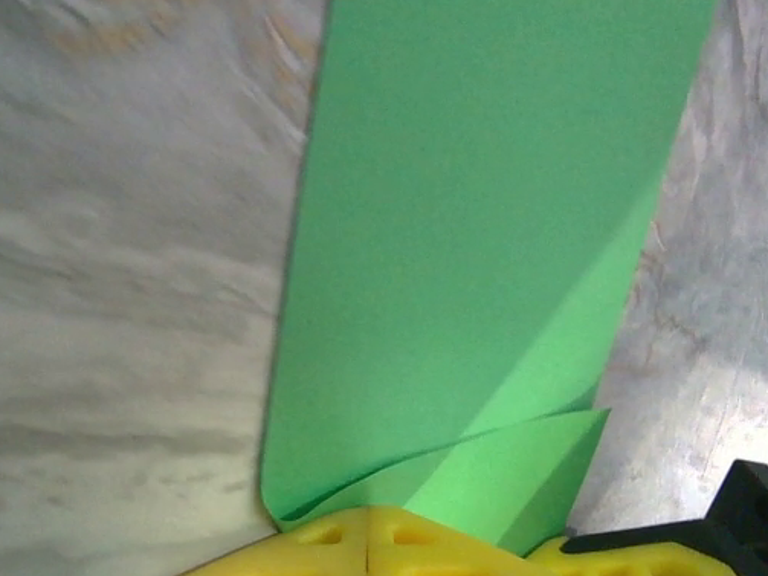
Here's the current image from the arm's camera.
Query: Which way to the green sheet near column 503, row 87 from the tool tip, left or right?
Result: Right
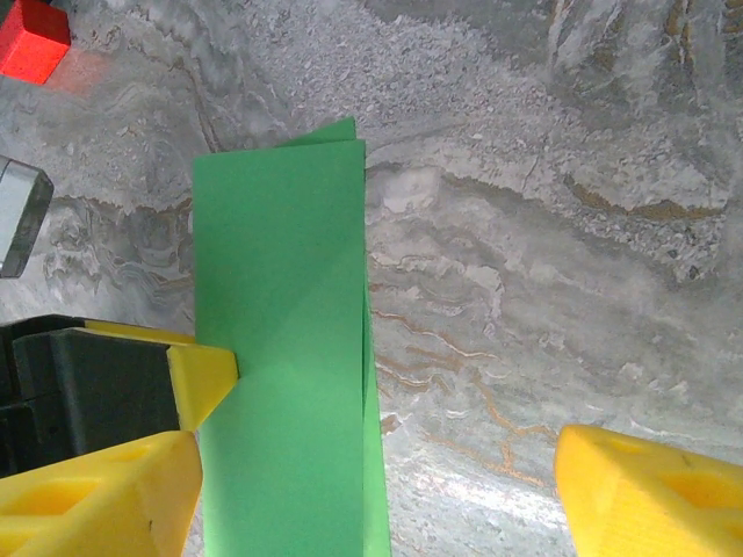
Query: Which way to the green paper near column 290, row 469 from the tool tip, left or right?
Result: Left
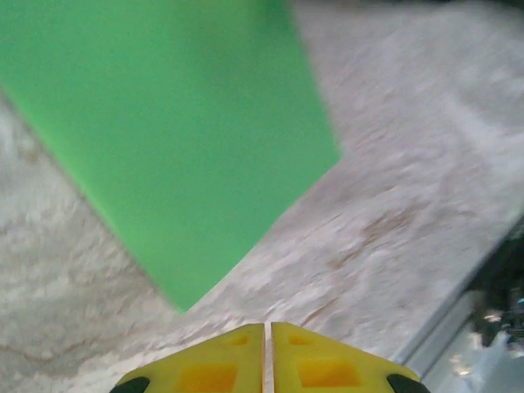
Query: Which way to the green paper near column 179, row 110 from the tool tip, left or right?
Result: Left
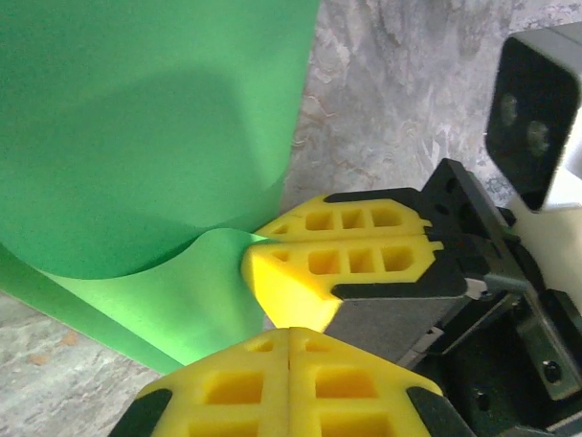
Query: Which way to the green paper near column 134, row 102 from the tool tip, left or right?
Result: Left
